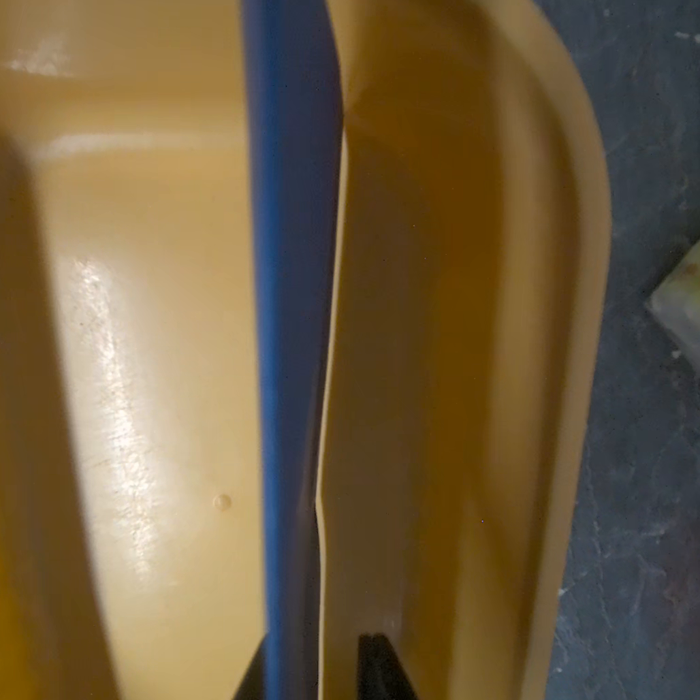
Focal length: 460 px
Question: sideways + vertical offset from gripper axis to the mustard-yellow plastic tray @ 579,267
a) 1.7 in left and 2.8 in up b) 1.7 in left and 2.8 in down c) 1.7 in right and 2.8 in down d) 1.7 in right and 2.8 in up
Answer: d

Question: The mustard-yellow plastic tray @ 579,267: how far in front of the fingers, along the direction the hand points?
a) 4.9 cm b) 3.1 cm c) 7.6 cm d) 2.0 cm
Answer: d

